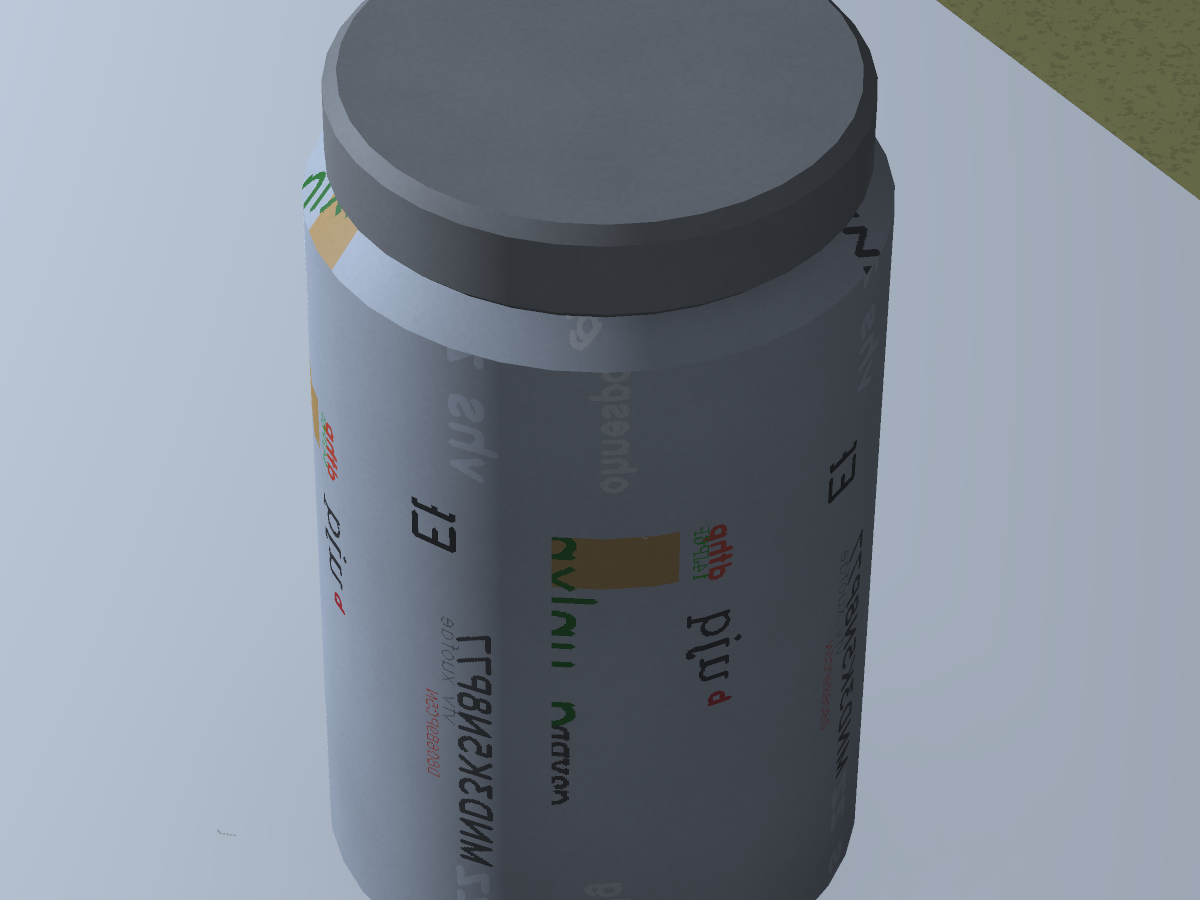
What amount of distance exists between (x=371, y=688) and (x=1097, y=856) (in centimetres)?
12.2

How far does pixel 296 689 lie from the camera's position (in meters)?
0.68

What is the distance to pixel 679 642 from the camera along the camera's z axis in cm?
58.1

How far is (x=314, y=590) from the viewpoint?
2.291 ft

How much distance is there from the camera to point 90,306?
756 mm

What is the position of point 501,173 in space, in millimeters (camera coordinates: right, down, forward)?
(-13, -36, 548)

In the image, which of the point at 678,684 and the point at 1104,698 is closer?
the point at 678,684

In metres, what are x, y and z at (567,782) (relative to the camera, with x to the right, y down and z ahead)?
(-0.005, 0.047, 0.596)

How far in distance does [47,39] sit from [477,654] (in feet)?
0.90

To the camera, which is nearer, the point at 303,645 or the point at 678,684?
the point at 678,684

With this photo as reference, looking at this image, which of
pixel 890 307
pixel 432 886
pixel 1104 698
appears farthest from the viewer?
pixel 890 307

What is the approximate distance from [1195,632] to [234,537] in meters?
0.16

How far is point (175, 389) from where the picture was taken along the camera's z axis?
738 mm

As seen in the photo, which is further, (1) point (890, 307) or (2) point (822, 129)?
(1) point (890, 307)

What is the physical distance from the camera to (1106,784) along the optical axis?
66.4 cm

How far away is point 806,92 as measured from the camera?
562 millimetres

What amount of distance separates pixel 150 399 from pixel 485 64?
7.32 inches

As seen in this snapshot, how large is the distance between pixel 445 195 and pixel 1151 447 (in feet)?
0.72

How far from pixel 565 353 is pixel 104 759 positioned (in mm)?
152

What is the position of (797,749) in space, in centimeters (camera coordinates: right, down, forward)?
(2.8, 4.3, 60.9)

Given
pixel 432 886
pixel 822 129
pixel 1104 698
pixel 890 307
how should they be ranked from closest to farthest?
pixel 822 129, pixel 432 886, pixel 1104 698, pixel 890 307

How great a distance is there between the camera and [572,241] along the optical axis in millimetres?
539

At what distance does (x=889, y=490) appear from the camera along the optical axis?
71.9 cm
